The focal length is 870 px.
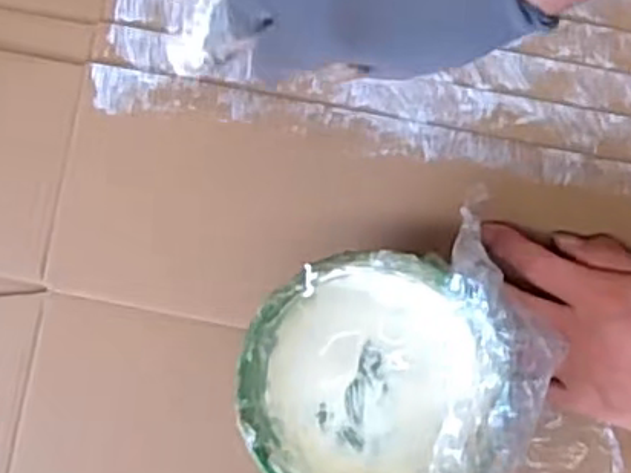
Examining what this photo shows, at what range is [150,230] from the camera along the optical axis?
20.09 inches

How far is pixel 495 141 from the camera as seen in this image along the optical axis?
1.612ft

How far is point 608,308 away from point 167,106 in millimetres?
270

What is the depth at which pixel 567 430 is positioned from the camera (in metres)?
0.487

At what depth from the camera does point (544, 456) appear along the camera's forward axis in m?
0.488

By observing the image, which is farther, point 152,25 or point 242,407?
point 152,25

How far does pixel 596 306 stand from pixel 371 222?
0.133 metres

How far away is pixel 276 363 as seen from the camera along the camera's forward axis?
0.459m

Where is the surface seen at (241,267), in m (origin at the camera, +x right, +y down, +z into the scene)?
(-0.042, 0.017, 0.502)

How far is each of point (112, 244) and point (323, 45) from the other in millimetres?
197

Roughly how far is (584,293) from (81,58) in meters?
0.316

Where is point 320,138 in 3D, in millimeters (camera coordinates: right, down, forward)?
(3, -57, 498)

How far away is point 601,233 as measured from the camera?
1.588ft

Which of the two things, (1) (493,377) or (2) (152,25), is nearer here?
(1) (493,377)

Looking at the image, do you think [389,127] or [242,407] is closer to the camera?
[242,407]

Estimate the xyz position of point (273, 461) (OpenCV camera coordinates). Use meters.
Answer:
(-0.020, 0.110, 0.432)

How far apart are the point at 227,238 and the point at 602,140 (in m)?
0.223

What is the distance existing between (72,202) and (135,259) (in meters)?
0.051

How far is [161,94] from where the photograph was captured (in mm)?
506

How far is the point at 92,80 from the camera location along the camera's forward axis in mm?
510

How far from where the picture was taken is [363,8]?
1.234 ft
